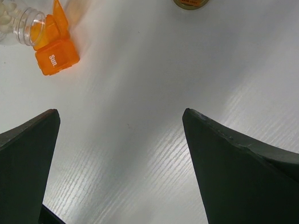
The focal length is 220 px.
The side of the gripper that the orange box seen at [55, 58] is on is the left.
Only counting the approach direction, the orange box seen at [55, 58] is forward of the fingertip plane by 0.10 metres.
